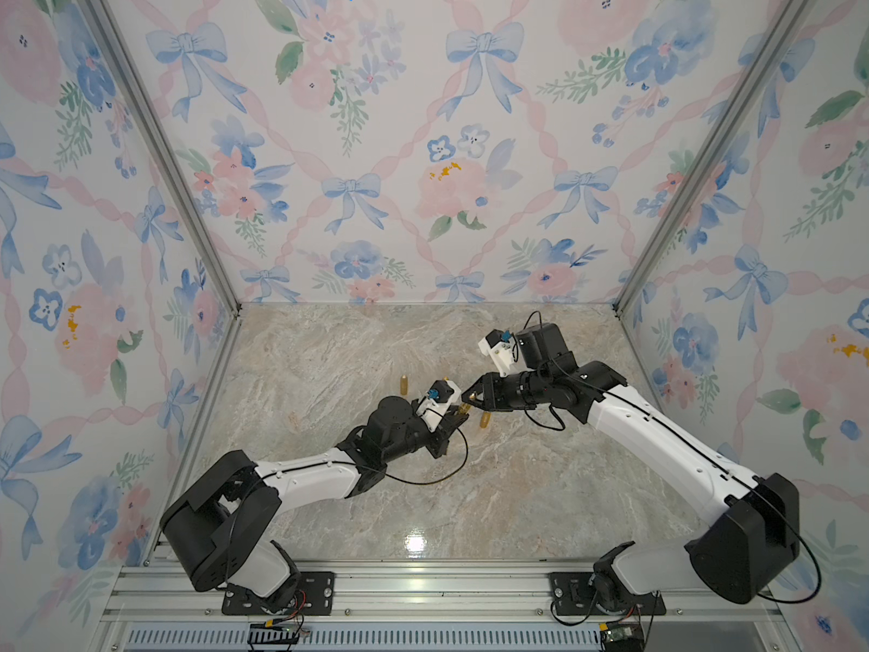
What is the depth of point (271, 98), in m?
0.828
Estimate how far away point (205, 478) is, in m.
0.473
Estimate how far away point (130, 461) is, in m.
0.800
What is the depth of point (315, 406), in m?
1.015
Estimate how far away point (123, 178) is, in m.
0.790
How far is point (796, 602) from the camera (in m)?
0.434
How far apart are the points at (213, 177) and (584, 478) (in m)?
1.100
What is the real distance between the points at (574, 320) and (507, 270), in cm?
25.4
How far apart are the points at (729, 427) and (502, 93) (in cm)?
83.3
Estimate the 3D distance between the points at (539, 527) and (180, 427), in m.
0.859
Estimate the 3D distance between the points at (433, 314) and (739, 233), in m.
0.726
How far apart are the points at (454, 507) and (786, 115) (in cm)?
97.9
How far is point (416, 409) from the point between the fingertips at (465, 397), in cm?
10.4
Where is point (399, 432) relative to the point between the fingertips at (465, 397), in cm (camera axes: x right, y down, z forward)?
-12.8, 3.9, -13.6
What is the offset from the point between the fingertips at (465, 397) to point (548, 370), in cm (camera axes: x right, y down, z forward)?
10.0, -6.3, -17.2
